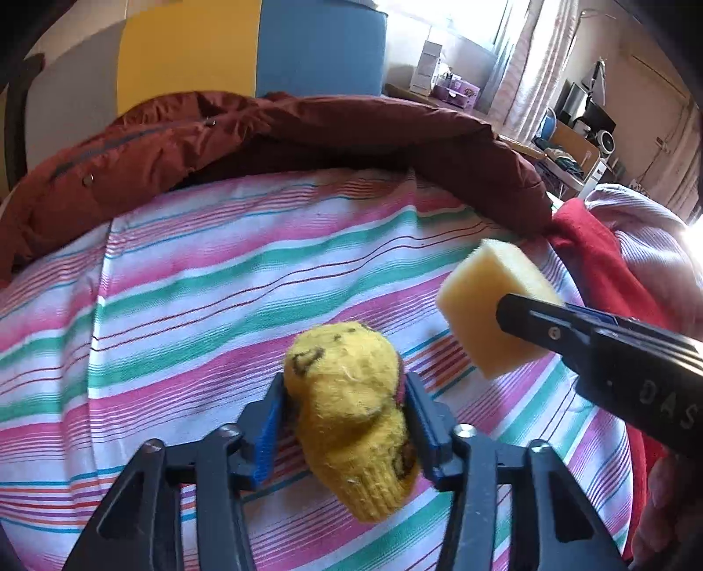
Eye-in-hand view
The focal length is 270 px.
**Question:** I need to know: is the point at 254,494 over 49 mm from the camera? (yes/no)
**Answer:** Yes.

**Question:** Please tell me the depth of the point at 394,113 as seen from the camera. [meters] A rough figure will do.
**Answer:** 0.20 m.

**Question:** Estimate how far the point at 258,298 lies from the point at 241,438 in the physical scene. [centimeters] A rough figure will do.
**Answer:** 9 cm.

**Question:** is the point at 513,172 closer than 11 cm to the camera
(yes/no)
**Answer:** No.

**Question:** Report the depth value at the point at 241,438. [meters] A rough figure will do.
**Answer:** 0.07 m.

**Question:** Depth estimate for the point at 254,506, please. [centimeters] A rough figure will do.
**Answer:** 9 cm.

